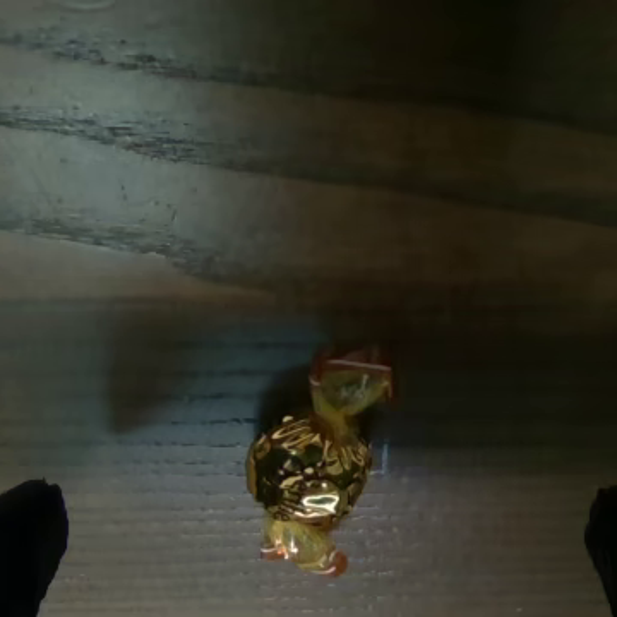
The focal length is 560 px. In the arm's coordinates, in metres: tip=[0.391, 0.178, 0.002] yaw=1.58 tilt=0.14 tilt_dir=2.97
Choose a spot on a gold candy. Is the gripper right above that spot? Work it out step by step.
Gold candy: pixel (309, 489)
Going straight down, the gripper lands at: (334, 484)
Gap right in the image ≈ -0.005 m
Gap up in the image ≈ -0.001 m
Image right, in the arm's axes = (cos(yaw), sin(yaw)) = (cos(1.58), sin(1.58)) = (-0.009, 1.000)
Image up, in the arm's axes = (-sin(yaw), cos(yaw)) = (-1.000, -0.009)
Move = gap right × image right + gap up × image up = -0.005 × (-0.009, 1.000) + (-0.001) × (-1.000, -0.009) = (0.001, -0.005) m
Goal = tip + move = (0.391, 0.178) + (0.001, -0.005) = (0.392, 0.173) m
Distance to move = √(0.001² + (-0.005)²) = 0.005 m
Lined up (within 0.02 m)? 0.005 < 0.02, so yes
